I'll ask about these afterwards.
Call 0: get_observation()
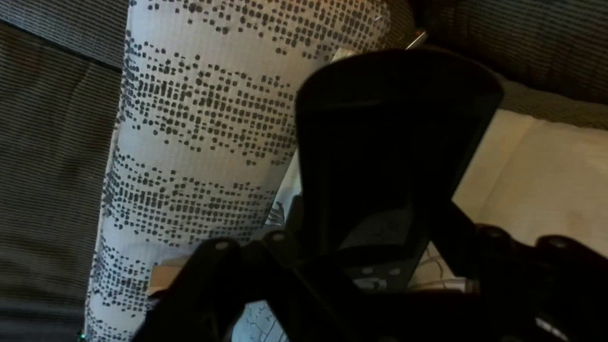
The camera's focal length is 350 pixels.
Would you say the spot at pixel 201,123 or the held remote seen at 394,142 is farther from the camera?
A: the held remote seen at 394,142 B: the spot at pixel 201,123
B
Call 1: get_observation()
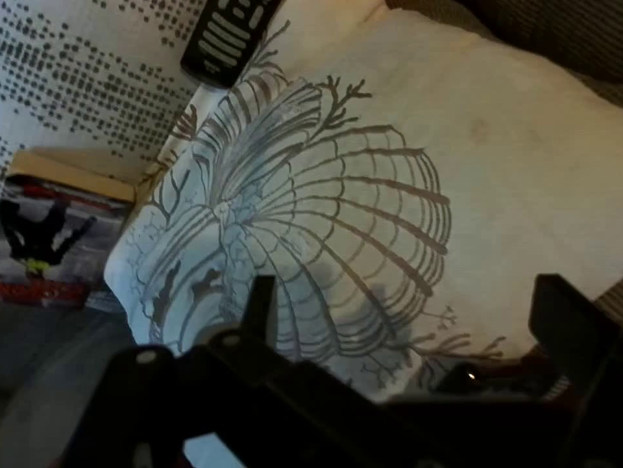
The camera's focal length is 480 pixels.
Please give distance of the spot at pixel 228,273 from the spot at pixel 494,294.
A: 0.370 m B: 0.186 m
B
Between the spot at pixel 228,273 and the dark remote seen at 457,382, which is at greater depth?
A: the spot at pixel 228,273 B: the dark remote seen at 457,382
A
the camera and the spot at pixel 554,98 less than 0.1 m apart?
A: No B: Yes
A
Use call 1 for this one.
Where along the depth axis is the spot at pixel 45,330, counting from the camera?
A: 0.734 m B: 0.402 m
A
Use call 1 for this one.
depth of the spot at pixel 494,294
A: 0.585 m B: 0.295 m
B
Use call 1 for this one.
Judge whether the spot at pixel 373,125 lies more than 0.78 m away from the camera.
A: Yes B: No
B
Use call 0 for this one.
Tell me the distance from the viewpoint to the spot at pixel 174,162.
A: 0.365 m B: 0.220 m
A
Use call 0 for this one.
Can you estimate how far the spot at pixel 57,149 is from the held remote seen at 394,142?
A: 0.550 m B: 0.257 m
A
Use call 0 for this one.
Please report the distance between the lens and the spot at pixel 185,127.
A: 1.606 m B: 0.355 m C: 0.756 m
B
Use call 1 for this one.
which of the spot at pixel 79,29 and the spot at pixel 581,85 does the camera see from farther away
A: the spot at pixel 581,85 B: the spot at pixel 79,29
B
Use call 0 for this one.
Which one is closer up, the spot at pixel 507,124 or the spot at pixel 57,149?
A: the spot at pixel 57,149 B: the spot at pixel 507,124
B
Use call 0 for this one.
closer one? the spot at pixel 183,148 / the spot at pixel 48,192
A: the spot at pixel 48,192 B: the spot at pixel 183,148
B
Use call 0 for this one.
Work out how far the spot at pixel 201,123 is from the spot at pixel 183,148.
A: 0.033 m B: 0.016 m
A
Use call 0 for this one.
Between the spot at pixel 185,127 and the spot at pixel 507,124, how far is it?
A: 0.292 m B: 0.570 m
A
